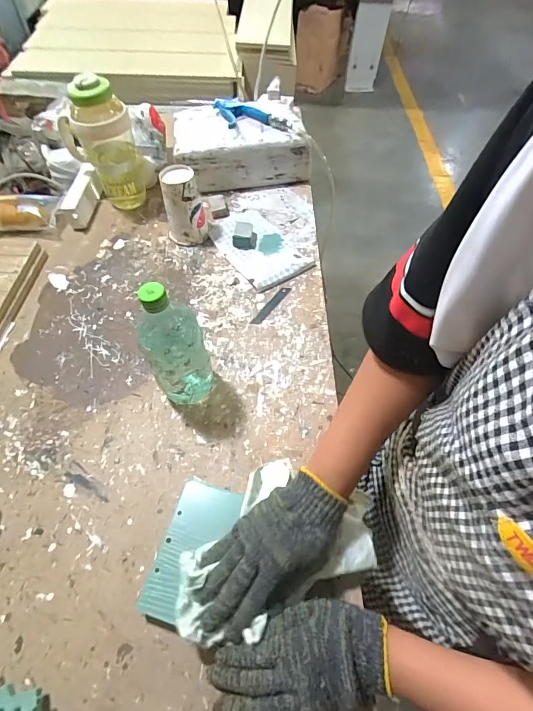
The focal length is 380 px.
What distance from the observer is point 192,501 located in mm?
480

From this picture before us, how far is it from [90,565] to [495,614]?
1.408ft

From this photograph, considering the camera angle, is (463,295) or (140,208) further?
(140,208)

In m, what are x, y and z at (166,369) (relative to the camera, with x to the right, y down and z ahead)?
(-0.127, 0.018, 0.487)

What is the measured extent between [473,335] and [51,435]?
1.836 feet

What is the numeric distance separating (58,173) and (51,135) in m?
0.113

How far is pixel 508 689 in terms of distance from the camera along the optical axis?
0.308 metres

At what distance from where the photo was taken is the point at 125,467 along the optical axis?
53.0cm

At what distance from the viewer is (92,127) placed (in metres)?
0.743

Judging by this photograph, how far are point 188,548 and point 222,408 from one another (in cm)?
19.3

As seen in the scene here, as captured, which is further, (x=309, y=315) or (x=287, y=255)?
(x=287, y=255)

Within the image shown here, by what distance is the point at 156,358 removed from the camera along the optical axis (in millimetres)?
476

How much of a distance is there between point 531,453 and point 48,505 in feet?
1.792

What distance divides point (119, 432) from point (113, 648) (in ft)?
0.838

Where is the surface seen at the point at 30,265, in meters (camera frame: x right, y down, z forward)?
(-0.459, -0.175, 0.746)

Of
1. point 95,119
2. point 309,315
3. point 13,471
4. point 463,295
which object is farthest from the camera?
point 95,119

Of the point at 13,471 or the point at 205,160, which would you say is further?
the point at 205,160

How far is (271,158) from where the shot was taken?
0.841 meters

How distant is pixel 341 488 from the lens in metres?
0.412

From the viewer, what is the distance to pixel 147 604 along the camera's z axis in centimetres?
41.7

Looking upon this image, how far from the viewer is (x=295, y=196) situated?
2.845ft

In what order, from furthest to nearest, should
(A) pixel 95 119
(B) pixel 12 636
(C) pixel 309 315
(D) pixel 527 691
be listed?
(A) pixel 95 119 → (C) pixel 309 315 → (B) pixel 12 636 → (D) pixel 527 691

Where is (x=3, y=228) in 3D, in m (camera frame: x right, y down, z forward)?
(-0.564, -0.273, 0.823)
